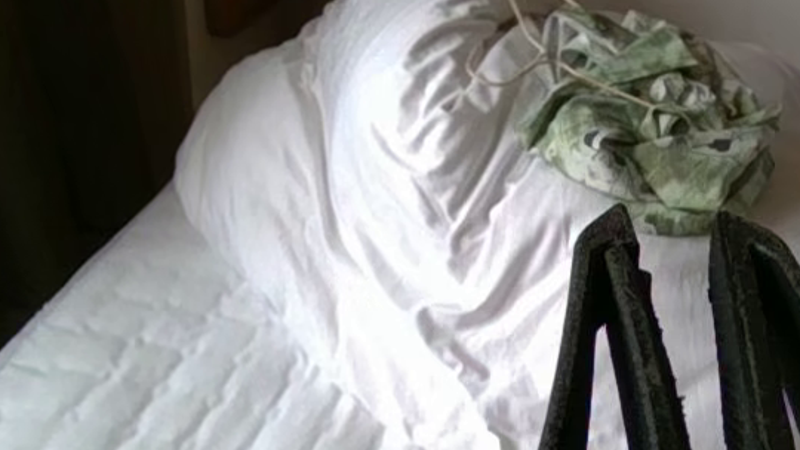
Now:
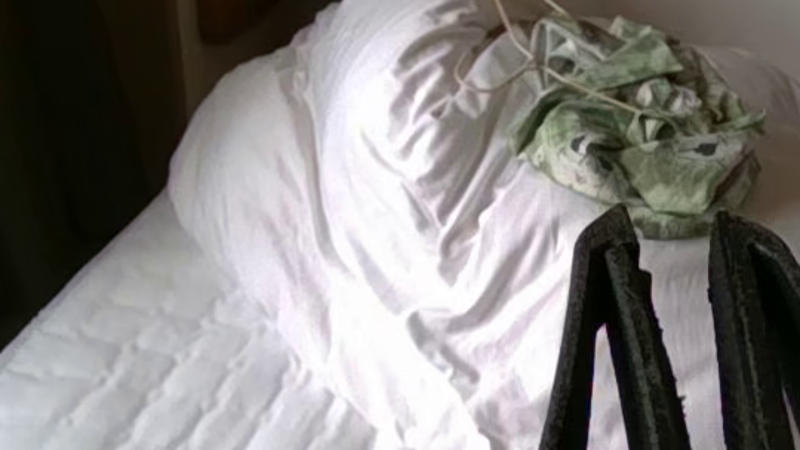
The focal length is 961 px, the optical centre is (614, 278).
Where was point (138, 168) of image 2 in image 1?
[144, 159]
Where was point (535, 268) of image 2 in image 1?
[547, 264]
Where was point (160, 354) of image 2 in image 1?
[166, 348]
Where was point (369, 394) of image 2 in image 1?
[377, 390]
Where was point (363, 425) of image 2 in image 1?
[371, 422]
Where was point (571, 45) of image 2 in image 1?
[583, 38]
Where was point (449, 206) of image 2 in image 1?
[460, 201]
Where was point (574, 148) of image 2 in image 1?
[587, 143]
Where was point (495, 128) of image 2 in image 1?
[507, 122]
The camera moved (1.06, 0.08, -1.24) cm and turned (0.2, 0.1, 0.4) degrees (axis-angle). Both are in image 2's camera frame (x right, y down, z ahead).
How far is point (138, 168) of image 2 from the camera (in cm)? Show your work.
In image 1: (144, 159)
Lens distortion: small
Corrected for the turn = (144, 159) rotated by (-0.2, -0.1, -0.4) degrees = (141, 166)
Parallax in x = 141 - 138 = 3 px, too small to triangulate
Depth: about 214.8 cm
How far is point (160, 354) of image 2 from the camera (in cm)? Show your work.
In image 1: (166, 348)
Lens distortion: small
Corrected for the turn = (166, 348) rotated by (-0.2, -0.1, -0.4) degrees = (164, 355)
Parallax in x = 164 - 160 = 4 px, too small to triangulate
Depth: about 112.0 cm
